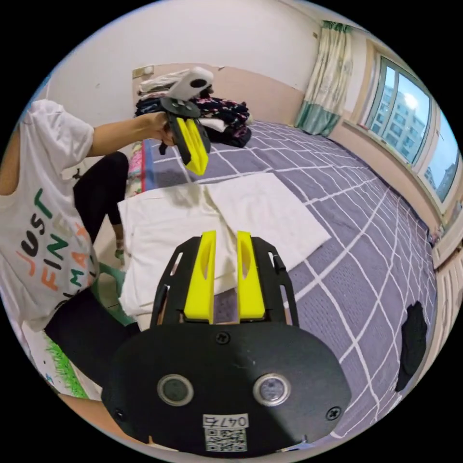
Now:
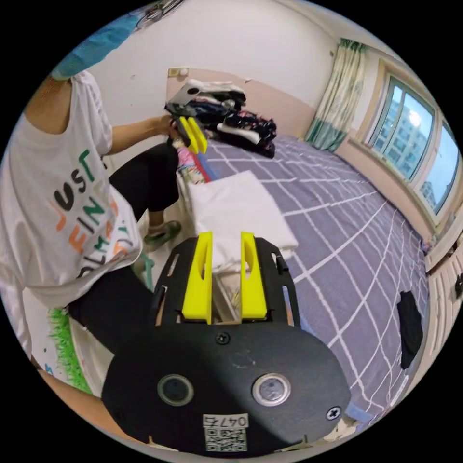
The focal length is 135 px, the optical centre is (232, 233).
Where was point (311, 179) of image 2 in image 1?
[296, 167]
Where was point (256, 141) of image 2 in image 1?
[221, 129]
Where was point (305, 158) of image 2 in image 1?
[291, 143]
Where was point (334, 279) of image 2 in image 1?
[310, 325]
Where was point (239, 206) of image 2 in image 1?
[164, 224]
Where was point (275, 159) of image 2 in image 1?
[247, 147]
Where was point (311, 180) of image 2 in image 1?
[295, 169]
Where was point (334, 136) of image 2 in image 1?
[327, 119]
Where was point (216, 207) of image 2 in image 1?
[135, 229]
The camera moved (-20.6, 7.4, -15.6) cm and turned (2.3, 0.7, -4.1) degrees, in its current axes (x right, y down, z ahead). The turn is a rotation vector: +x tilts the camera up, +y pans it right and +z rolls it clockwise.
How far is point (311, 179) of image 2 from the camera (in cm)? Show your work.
Same point in image 1: (296, 167)
Lens distortion: too large to triangulate
Depth ≈ 85.5 cm
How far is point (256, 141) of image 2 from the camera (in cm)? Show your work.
Same point in image 1: (221, 129)
Lens distortion: too large to triangulate
Depth ≈ 84.0 cm
